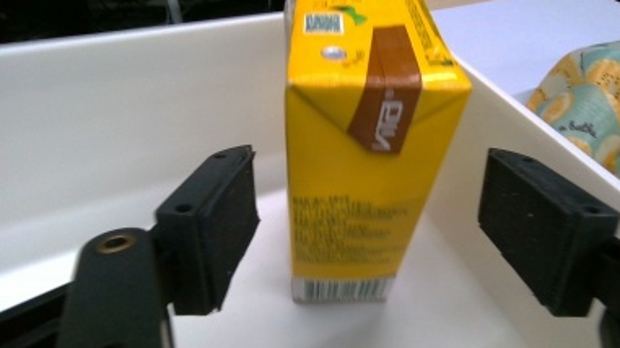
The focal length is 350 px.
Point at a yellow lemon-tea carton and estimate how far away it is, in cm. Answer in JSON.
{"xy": [376, 88], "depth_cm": 8.5}
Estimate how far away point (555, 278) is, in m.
0.075
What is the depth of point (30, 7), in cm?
128.3
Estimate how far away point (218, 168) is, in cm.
8.7
